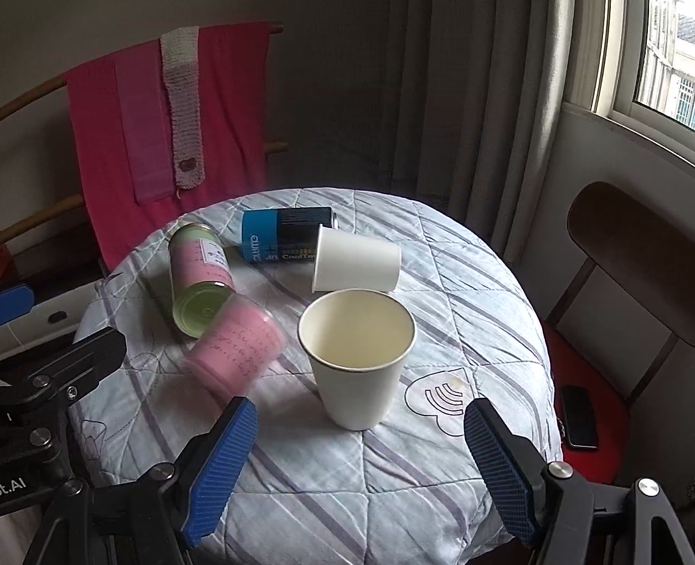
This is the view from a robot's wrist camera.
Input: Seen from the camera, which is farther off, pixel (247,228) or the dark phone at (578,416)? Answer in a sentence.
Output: It's the dark phone at (578,416).
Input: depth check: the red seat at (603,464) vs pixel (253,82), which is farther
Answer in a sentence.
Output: Pixel (253,82) lies farther out.
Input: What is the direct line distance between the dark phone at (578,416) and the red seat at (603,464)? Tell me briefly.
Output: roughly 11.3 cm
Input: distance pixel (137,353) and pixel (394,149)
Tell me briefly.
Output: Looks like 121.4 cm.
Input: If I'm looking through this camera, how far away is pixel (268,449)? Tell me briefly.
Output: Close to 22.3 cm.
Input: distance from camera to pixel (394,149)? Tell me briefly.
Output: Around 127.4 cm.
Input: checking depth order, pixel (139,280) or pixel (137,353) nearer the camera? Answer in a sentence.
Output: Pixel (137,353) is nearer the lens.
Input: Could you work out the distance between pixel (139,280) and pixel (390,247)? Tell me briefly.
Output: 31.8 cm
